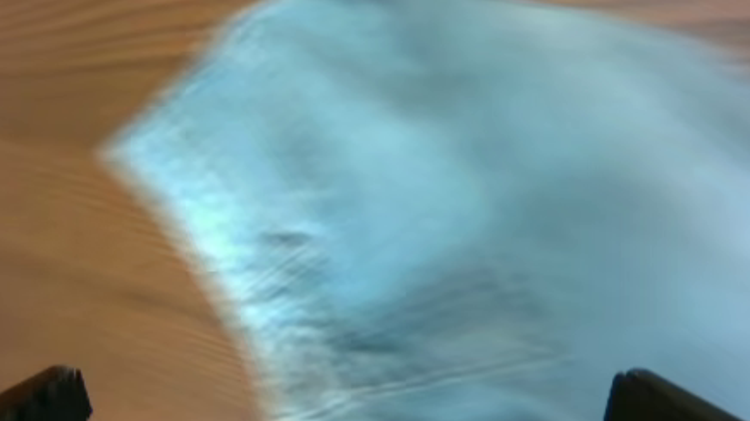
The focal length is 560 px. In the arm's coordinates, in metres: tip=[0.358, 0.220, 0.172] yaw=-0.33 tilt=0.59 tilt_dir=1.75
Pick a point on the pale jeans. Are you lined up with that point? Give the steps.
Pale jeans: at (523, 231)
Where the gripper would land: (464, 295)
Gap right in the picture ≈ 0.028 m
Gap up in the picture ≈ 0.031 m
Picture right, in the arm's axes = (cos(yaw), sin(yaw)) = (cos(-0.33), sin(-0.33)) = (0.946, -0.324)
Picture up, in the arm's axes = (-sin(yaw), cos(yaw)) = (0.324, 0.946)
Move = gap right × picture right + gap up × picture up = 0.028 × (0.946, -0.324) + 0.031 × (0.324, 0.946) = (0.037, 0.020) m
Goal = tip + move = (0.358, 0.220) + (0.037, 0.020) = (0.395, 0.240) m
Distance to move = √(0.037² + 0.020²) = 0.042 m
Lined up (within 0.02 m)? 0.042 ≥ 0.02, so no
